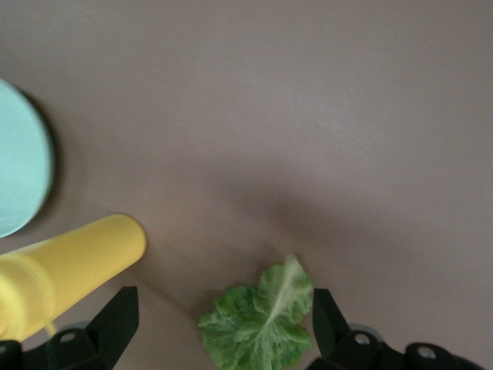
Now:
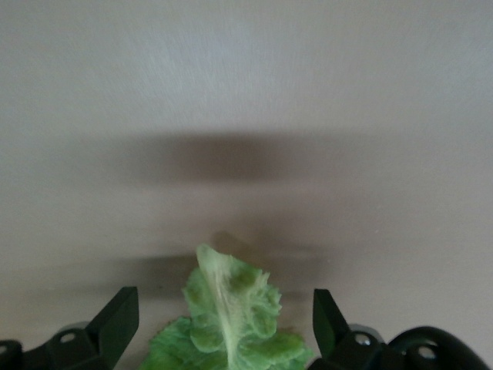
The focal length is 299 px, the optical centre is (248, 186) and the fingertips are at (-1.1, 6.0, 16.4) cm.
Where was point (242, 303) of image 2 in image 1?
[291, 295]
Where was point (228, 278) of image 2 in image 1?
[295, 278]
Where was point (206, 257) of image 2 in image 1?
[291, 261]
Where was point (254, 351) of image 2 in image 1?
[282, 325]
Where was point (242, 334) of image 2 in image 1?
[281, 312]
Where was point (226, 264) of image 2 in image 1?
[298, 270]
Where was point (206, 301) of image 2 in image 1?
[273, 283]
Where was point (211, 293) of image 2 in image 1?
[281, 281]
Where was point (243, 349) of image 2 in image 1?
[276, 321]
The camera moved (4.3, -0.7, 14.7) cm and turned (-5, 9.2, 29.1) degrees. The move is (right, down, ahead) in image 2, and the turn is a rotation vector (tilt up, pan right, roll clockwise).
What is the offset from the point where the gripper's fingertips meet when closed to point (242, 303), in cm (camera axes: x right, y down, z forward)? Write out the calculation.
Match in image 1: (291, 295)
Lens distortion: small
Without the rotation = (291, 295) rotated by (5, -9.2, -29.1) degrees = (283, 244)
Parallax in y = 244 - 303 = -59 px
Pixels from centre = 244 - 186 = 58 px
Depth = (focal length * move down - pixels from centre * move ahead) / parallax = (299 * (-0.7) - 58 * 14.7) / (-59) = (-209.3 - 852.6) / (-59) = -1061.9 / (-59) = 18.0 cm
Right of the camera = (x - centre x) * depth / focal length = (242 - 248) * 18.0 / 299 = -0.4 cm
Down from the camera = (y - centre y) * depth / focal length = (303 - 186) * 18.0 / 299 = 7.0 cm
From the fingertips = (right, down, depth) - fingertips = (-0.4, 7.0, 18.0) - (-1.1, 6.0, 16.4) = (0.7, 1.0, 1.6) cm
Between the fingers? maybe
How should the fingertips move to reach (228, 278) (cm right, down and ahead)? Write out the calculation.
Match in image 1: (295, 278)
Lens distortion: small
Without the rotation = (295, 278) rotated by (5, -9.2, -29.1) degrees = (279, 228)
Parallax in x = 279 - 228 = 51 px
Pixels from centre = 279 - 248 = 31 px
Depth = (focal length * move right - pixels from centre * move ahead) / parallax = (299 * 4.3 - 31 * 14.7) / 51 = (1285.7 - 455.7) / 51 = 830 / 51 = 16.3 cm
Right of the camera = (x - centre x) * depth / focal length = (228 - 248) * 16.3 / 299 = -1.1 cm
Down from the camera = (y - centre y) * depth / focal length = (278 - 186) * 16.3 / 299 = 5.0 cm
From the fingertips = (right, down, depth) - fingertips = (-1.1, 5.0, 16.3) - (-1.1, 6.0, 16.4) = (0.0, -1.0, -0.1) cm
Between the fingers? yes
